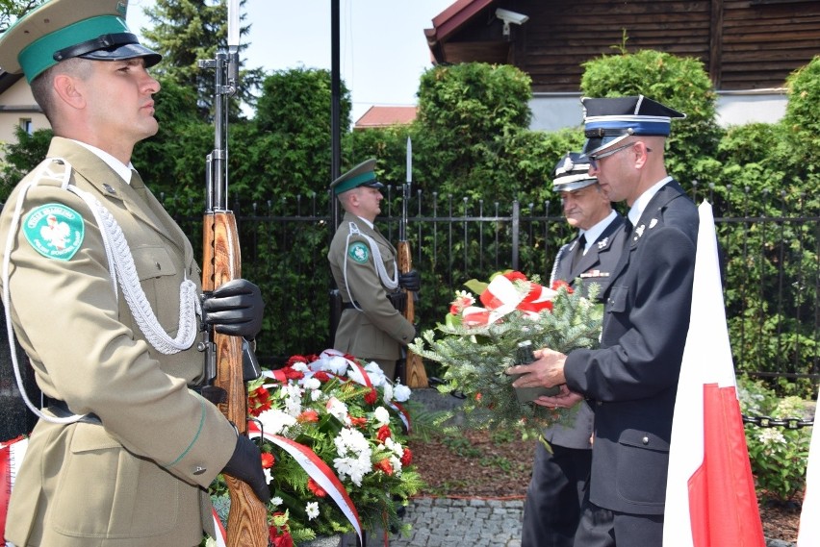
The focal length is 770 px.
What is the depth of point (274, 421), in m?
3.254
